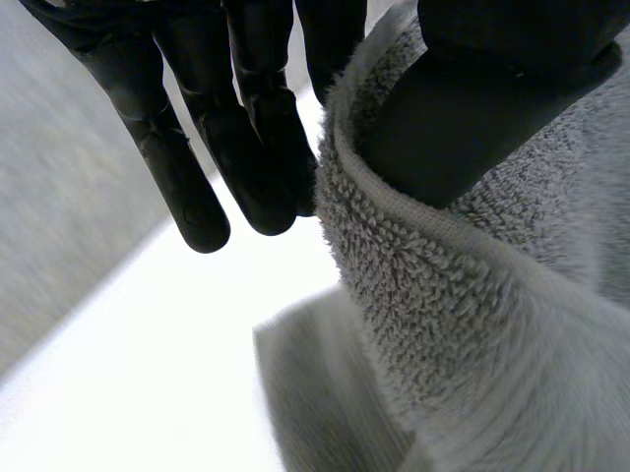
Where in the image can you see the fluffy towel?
(463, 324)

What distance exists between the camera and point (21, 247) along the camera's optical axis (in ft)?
1.897

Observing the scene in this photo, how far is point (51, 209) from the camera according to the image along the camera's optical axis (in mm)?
592

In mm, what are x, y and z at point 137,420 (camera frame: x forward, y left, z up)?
(369, 172, -175)

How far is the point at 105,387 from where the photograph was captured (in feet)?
1.441

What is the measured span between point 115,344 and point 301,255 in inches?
10.90

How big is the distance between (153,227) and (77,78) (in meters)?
0.260

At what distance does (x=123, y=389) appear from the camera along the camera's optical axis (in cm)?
41.9

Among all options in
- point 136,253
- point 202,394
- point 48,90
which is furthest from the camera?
point 136,253

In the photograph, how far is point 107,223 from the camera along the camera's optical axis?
0.645 m

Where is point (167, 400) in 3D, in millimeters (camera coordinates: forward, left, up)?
(365, 141, -154)

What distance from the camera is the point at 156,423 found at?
0.351 metres

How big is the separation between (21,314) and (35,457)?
269 millimetres

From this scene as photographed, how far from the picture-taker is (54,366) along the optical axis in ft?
1.769

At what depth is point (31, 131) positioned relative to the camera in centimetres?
55.7

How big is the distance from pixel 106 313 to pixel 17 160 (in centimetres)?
25.5

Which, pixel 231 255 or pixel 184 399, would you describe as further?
pixel 231 255

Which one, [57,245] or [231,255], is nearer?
[231,255]
